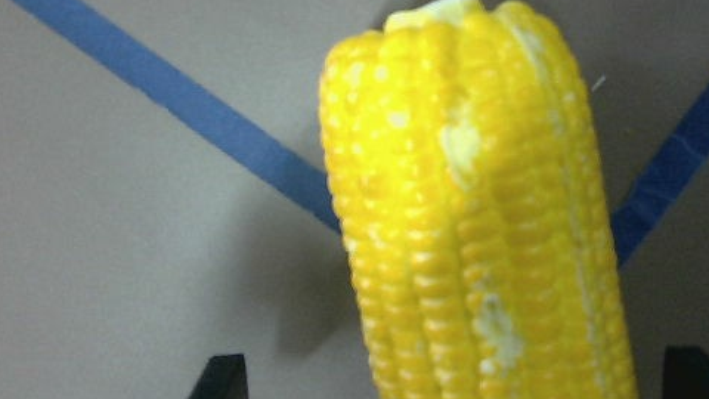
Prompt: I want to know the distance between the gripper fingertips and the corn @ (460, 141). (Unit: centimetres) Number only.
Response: 7.5

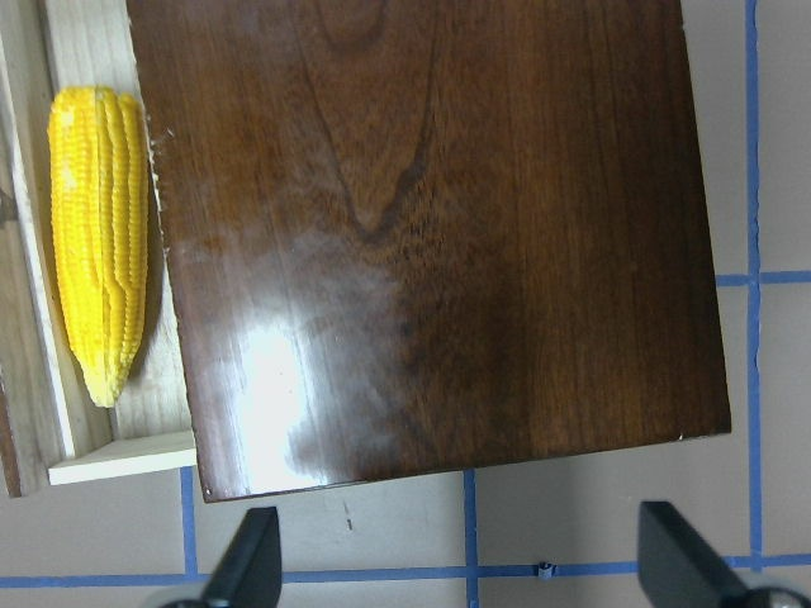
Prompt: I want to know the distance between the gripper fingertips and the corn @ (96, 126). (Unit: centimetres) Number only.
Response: 30.1

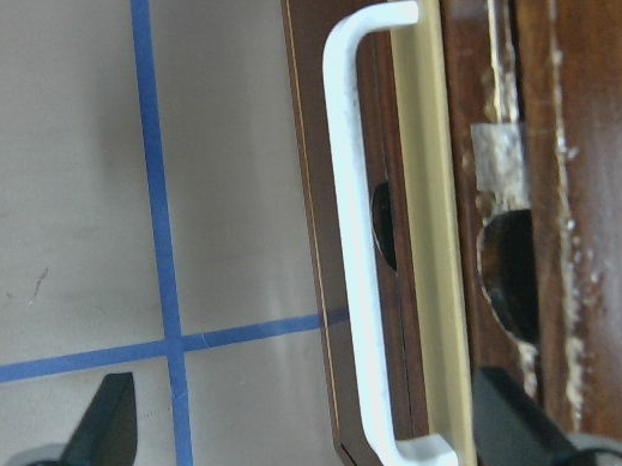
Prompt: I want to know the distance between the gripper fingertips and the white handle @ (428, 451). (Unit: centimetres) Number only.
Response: 7.6

